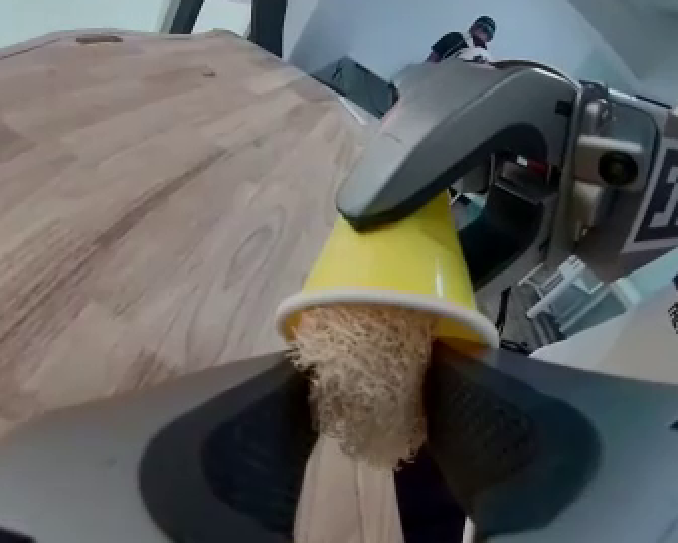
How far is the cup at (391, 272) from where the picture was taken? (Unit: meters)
In this image, the depth of the cup at (391, 272) is roughly 0.091 m.
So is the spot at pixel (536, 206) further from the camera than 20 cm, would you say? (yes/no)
No.
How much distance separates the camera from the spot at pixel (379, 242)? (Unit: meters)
The distance from the camera to the spot at pixel (379, 242) is 0.101 m.
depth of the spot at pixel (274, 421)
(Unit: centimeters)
The z-distance from the camera to the spot at pixel (274, 421) is 7.6 cm.
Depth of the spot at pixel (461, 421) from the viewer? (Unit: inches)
The spot at pixel (461, 421) sits 3.1 in from the camera.
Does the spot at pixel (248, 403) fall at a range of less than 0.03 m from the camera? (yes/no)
No.
